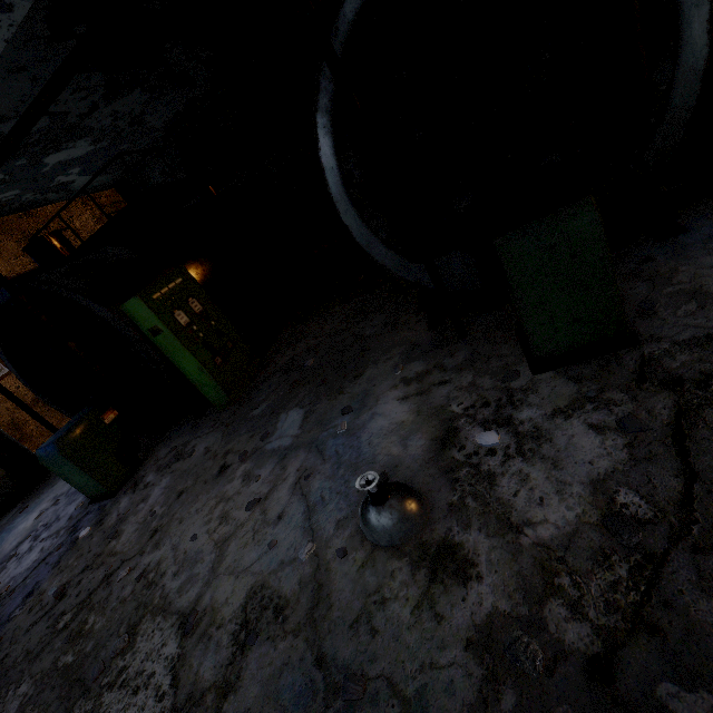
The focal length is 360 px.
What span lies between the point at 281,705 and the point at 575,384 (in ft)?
10.3

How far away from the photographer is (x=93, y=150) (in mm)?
11977

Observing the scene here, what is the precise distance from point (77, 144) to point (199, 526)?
12765 mm

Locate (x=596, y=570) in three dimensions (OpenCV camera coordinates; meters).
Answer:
(1.32, 1.18, 1.96)

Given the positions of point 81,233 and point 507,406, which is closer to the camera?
point 507,406

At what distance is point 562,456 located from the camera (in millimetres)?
2578

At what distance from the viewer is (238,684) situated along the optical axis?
2490 millimetres

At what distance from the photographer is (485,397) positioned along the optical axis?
344cm

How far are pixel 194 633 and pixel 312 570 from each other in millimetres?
1190

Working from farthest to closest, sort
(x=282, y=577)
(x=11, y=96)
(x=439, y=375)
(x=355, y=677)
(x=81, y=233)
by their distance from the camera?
(x=81, y=233), (x=11, y=96), (x=439, y=375), (x=282, y=577), (x=355, y=677)

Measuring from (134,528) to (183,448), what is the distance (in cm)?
154

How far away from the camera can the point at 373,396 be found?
4.46 metres

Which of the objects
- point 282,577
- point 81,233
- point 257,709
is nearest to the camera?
point 257,709

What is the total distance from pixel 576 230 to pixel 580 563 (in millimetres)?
2234

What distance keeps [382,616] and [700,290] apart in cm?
372

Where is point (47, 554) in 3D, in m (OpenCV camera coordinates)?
(-5.01, 3.20, 5.77)

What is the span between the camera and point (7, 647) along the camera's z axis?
4.29 m

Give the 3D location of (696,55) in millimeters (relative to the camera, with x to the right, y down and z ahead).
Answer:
(2927, -2592, 3066)

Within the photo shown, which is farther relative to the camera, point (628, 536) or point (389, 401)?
point (389, 401)

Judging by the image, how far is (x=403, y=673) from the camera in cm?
205

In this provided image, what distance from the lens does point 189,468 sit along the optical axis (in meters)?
5.54

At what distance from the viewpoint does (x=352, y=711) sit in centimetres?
203

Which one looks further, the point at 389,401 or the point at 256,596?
the point at 389,401
